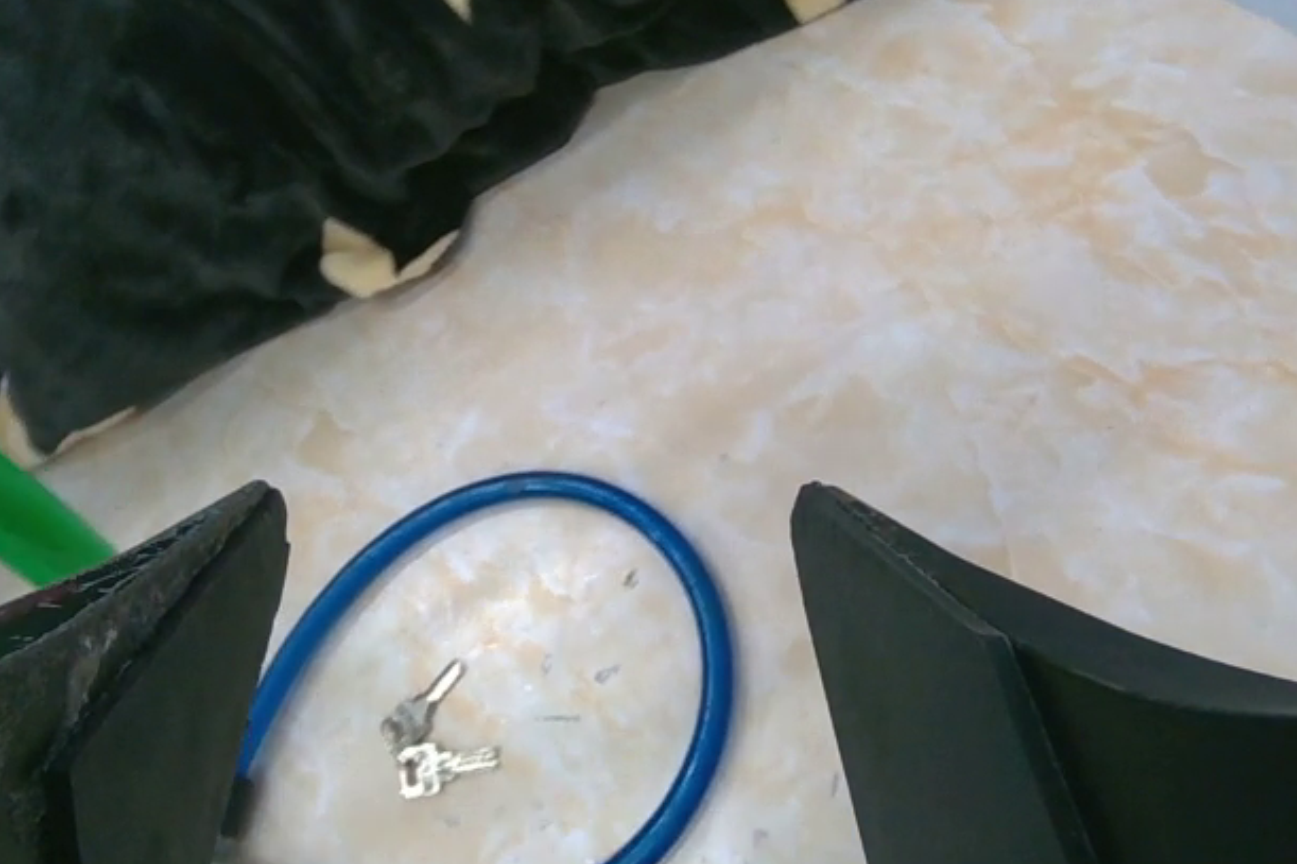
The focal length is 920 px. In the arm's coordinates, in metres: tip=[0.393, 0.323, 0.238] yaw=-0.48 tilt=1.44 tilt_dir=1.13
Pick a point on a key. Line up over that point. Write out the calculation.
Key: at (404, 729)
Going straight down, the gripper lands at: (745, 750)
Error right in the image ≈ -0.136 m
Error up in the image ≈ 0.016 m
Image right, in the arm's axes = (cos(yaw), sin(yaw)) = (cos(-0.48), sin(-0.48)) = (0.887, -0.462)
Image up, in the arm's axes = (-sin(yaw), cos(yaw)) = (0.462, 0.887)
Move = error right × image right + error up × image up = -0.136 × (0.887, -0.462) + 0.016 × (0.462, 0.887) = (-0.113, 0.077) m
Goal = tip + move = (0.393, 0.323) + (-0.113, 0.077) = (0.280, 0.400) m
Distance to move = √((-0.113)² + 0.077²) = 0.137 m
Lined up to begin with (within 0.02 m)? 0.137 ≥ 0.02, so no
